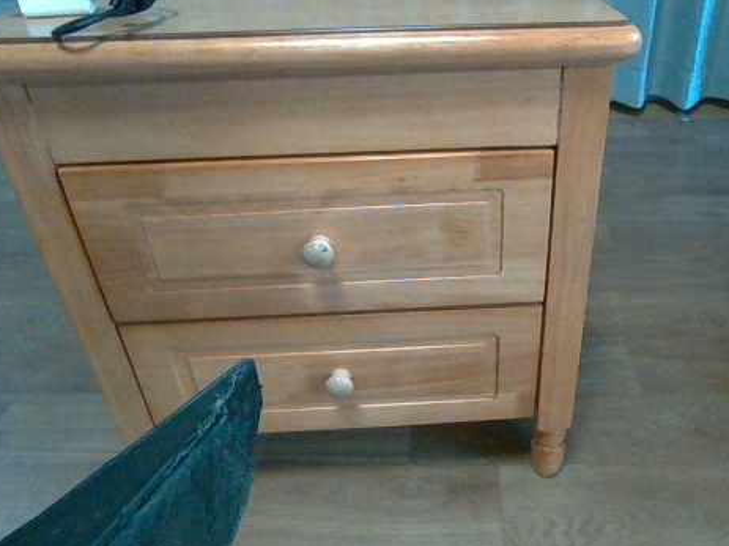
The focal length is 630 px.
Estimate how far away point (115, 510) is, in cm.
6.6
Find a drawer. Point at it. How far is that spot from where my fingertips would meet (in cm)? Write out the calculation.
Where the fingertips would meet: at (505, 374), depth: about 10.0 cm
Drawer: at (429, 230), depth: about 50.9 cm
Forward = object depth - fingertip depth = 50.9 - 10.0 = 40.9 cm
Right of the fingertips: about -3.0 cm
Down from the fingertips: about -2.5 cm
Total distance = sqrt(forward^2 + right^2 + down^2) = sqrt(40.9^2 + (-3.0)^2 + (-2.5)^2) = 41.1 cm
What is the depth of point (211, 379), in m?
0.58
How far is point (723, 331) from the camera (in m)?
0.92
